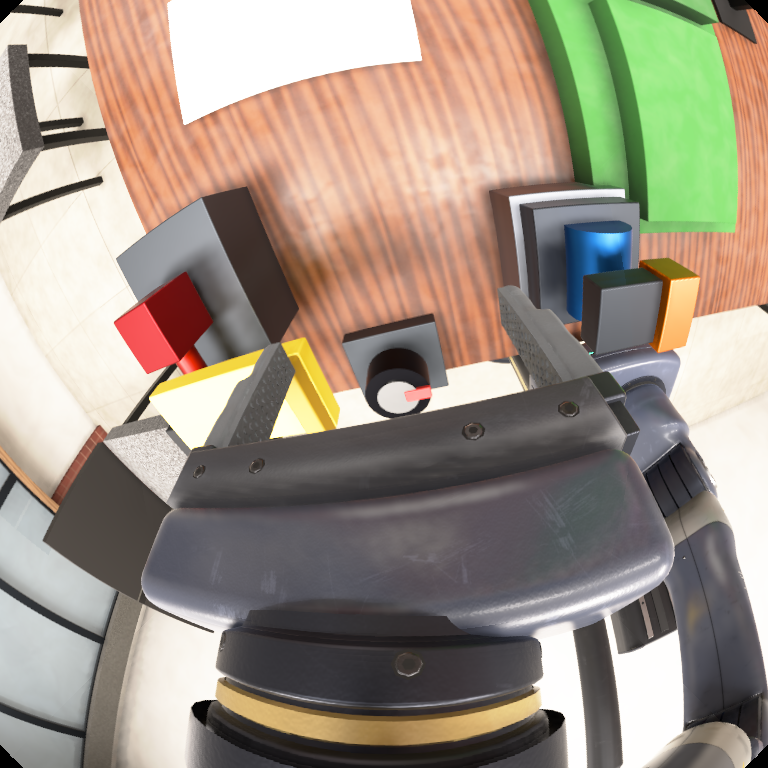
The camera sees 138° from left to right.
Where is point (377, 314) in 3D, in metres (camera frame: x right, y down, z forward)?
(-0.010, -0.103, 0.462)

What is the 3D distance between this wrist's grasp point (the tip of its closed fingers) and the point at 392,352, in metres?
0.278

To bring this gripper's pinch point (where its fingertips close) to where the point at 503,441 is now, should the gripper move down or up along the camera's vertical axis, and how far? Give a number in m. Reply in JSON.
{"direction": "down", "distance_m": 0.037}

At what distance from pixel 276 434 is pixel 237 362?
6.7 centimetres

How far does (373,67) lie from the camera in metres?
0.244

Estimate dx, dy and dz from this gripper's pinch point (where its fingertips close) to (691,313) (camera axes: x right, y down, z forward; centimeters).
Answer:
(25.8, -3.4, 2.0)

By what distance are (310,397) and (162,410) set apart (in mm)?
154

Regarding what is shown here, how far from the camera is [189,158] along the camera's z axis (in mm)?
304

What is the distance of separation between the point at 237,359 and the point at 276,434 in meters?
0.068

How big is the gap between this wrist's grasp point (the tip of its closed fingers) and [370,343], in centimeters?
30.8

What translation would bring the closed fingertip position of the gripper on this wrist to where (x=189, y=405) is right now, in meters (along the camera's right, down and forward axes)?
(-0.163, 0.044, 0.074)

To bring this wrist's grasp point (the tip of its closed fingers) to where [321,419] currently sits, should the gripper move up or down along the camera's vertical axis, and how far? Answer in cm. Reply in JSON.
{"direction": "down", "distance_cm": 5.0}

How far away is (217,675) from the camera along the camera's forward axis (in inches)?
51.30

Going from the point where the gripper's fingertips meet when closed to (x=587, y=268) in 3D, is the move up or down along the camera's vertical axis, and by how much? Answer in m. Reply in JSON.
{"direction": "up", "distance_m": 0.086}

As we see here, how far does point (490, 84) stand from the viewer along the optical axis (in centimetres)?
24.9

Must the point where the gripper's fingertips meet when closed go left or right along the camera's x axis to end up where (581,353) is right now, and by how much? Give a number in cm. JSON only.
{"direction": "right", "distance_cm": 6.0}

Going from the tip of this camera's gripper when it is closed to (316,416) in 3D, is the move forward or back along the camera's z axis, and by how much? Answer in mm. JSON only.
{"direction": "forward", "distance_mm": 51}

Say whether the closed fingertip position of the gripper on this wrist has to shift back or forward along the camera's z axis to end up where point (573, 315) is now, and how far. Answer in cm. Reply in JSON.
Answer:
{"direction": "forward", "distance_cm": 14.6}

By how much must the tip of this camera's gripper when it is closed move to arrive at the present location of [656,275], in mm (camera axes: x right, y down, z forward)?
(216, -61, 24)

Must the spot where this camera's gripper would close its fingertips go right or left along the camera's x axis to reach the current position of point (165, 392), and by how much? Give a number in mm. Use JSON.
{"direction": "left", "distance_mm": 184}
